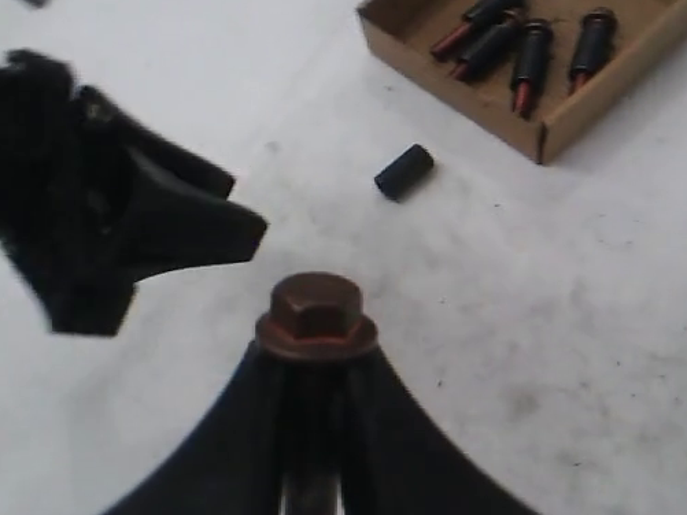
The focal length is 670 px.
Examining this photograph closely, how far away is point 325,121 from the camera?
43.9 centimetres

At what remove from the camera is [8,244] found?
235 mm

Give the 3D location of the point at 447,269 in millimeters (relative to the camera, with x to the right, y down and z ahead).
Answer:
(57, 6, 373)

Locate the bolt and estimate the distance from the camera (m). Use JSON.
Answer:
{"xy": [316, 314], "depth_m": 0.111}

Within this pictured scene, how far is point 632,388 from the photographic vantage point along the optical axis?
12.85 inches

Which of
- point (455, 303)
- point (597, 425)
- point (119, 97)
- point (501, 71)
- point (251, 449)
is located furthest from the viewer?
point (119, 97)

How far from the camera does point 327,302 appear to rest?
0.112 m

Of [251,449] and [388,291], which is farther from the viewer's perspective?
[388,291]

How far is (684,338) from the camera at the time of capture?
0.331 metres

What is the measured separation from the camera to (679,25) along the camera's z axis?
38.2 cm

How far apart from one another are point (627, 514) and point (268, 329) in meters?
0.251

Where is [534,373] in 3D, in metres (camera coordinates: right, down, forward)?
(0.093, 0.056, 0.339)

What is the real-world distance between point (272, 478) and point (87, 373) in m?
0.340

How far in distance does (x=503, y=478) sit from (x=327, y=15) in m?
0.333

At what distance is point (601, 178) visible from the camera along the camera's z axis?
14.83 inches

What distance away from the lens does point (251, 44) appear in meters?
0.488

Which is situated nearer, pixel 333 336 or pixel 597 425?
pixel 333 336
